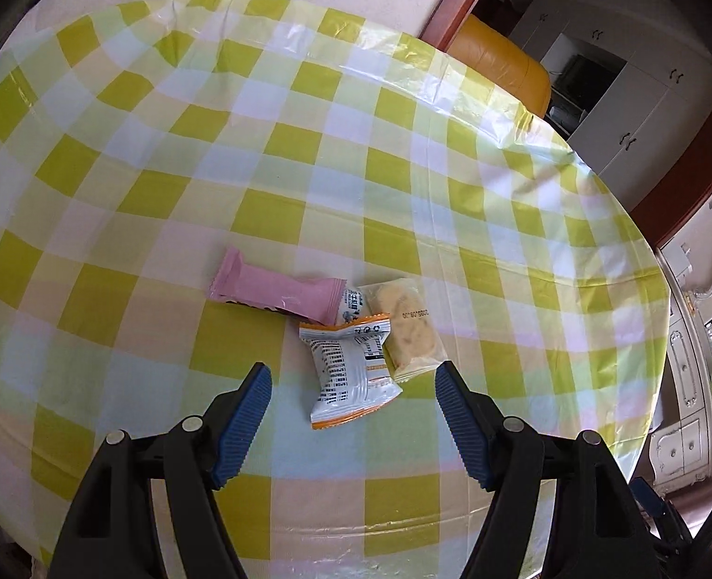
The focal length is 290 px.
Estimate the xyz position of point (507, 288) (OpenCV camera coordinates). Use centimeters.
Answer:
(17.5, -0.2, 30.2)

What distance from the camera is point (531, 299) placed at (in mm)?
308

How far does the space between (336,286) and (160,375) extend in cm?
13.0

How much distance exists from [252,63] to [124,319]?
33.0 centimetres

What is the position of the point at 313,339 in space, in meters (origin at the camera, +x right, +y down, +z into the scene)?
(-0.025, 0.030, 0.170)

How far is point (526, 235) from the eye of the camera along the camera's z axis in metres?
0.354

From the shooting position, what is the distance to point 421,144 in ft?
1.139

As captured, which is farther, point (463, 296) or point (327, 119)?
point (327, 119)

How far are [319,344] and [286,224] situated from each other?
0.117m

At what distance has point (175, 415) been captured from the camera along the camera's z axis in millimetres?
131

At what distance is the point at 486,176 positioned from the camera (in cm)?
36.9

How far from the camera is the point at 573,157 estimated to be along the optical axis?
0.389 m

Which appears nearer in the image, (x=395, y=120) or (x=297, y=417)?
(x=297, y=417)

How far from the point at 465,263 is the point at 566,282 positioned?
0.195 m

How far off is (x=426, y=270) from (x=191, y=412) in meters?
0.226

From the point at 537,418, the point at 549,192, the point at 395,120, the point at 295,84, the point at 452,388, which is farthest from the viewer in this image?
the point at 549,192

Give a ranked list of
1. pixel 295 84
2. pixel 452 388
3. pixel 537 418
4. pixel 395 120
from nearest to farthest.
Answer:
1. pixel 452 388
2. pixel 537 418
3. pixel 295 84
4. pixel 395 120

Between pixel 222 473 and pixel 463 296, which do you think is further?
pixel 463 296

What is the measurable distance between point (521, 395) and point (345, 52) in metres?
0.466

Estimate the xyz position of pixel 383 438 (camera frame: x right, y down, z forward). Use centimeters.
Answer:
(1.8, 9.7, 17.0)

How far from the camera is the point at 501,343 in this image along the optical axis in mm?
255

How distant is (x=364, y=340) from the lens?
171 millimetres

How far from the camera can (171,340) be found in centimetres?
15.2
